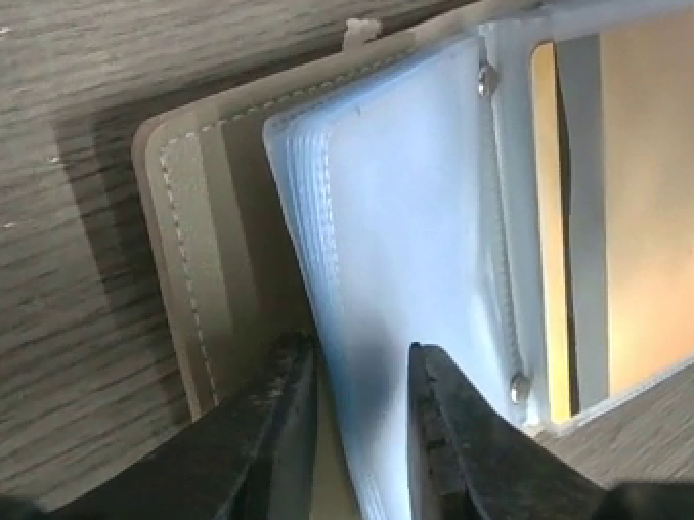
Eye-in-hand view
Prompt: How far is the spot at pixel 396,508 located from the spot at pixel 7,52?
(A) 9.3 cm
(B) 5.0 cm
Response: A

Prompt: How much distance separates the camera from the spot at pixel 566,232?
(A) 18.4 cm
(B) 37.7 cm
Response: A

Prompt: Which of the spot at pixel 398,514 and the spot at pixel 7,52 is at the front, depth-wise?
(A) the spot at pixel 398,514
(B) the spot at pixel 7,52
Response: B

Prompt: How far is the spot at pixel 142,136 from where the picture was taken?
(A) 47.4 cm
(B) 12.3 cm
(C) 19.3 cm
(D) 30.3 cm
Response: B

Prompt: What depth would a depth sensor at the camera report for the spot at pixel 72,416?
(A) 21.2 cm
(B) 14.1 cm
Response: B

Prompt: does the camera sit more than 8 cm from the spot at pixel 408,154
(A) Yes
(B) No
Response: A

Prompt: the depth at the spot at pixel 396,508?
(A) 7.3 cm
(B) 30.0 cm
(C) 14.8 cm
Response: C

